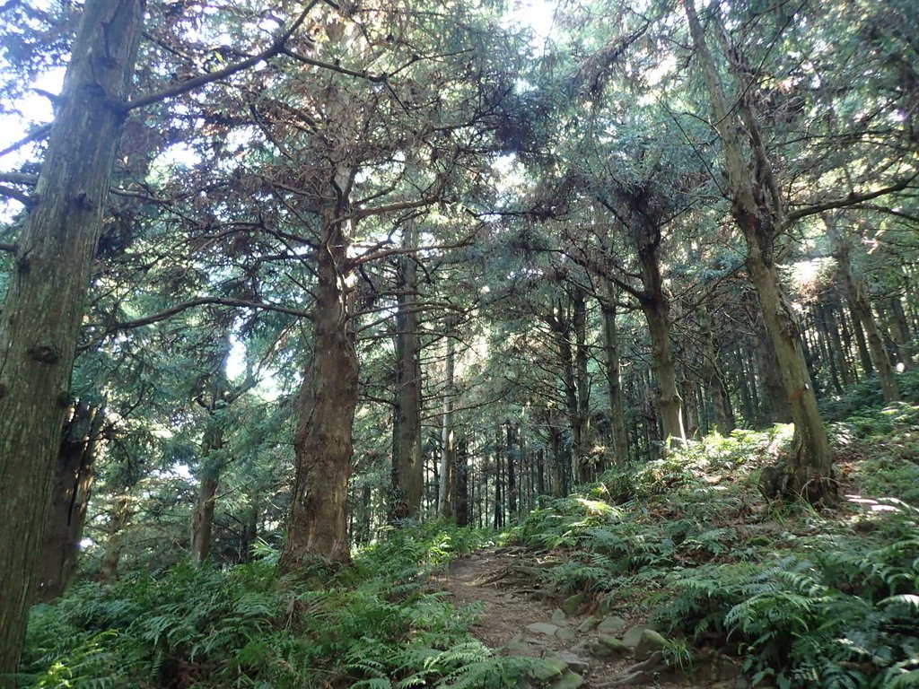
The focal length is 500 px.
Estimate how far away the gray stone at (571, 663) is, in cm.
406.4
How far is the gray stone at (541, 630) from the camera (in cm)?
506.6
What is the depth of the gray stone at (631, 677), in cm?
377.7
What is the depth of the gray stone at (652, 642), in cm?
407.8
